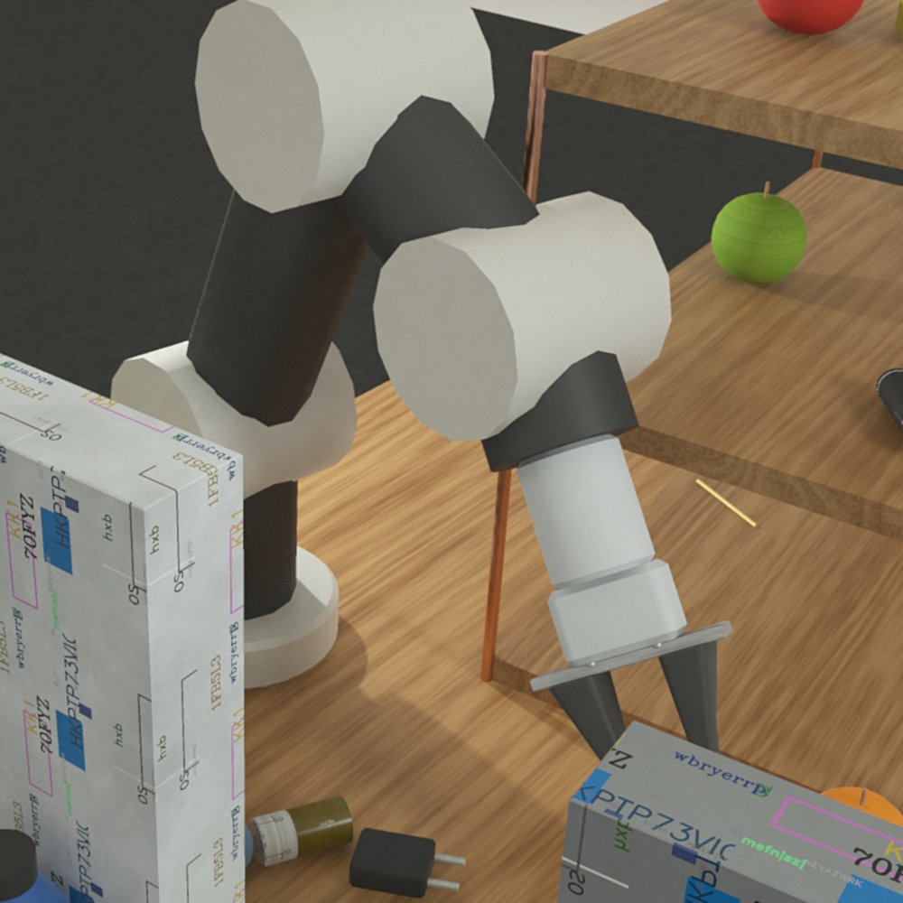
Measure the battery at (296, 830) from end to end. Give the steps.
Actual size ~ 5.3 cm
Opposite edges: (253, 843), (350, 816)
Size in pixels = sqrt((350 - 253)**2 + (843 - 816)**2) = 101 px
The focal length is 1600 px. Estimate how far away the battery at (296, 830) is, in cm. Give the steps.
Depth = focal length * actual size / size in pixels = 1600 * 5.3 / 101 = 84.0 cm
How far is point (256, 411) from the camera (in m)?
0.901
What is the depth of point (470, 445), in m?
1.268
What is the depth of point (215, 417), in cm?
89.1
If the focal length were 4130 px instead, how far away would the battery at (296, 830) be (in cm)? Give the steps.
Depth = focal length * actual size / size in pixels = 4130 * 5.3 / 101 = 216.7 cm
